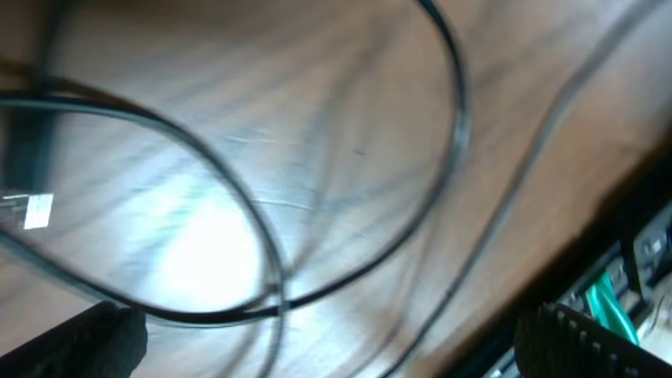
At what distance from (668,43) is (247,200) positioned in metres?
0.293

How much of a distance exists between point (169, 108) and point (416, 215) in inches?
5.22

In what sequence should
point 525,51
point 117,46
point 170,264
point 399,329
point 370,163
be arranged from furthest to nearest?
point 399,329 > point 525,51 > point 370,163 > point 170,264 > point 117,46

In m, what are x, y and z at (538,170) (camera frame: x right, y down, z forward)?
(0.121, -0.011, 0.268)

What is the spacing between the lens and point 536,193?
0.898ft

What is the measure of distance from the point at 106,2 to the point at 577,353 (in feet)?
0.520

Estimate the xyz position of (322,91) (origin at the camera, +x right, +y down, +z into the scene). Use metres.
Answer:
(-0.006, -0.040, 0.185)

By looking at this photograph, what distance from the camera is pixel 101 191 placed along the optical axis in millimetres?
158

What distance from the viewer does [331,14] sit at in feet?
0.578

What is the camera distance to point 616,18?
0.257 m

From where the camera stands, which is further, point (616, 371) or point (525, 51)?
point (525, 51)

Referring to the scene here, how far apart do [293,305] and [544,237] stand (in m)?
0.176

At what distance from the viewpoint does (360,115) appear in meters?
0.198

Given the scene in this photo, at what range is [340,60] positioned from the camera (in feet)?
0.605

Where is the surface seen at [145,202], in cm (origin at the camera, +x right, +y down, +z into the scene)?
(-7.1, 0.5, 16.7)

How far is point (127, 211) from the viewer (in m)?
0.165

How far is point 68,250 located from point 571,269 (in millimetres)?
298

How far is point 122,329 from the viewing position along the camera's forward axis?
0.094 metres

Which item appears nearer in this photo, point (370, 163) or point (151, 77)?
point (151, 77)

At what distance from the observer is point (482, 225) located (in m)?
0.260

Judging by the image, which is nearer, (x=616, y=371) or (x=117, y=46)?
(x=616, y=371)

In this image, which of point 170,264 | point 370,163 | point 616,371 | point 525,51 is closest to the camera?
point 616,371

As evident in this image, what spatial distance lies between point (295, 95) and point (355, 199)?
0.058 meters
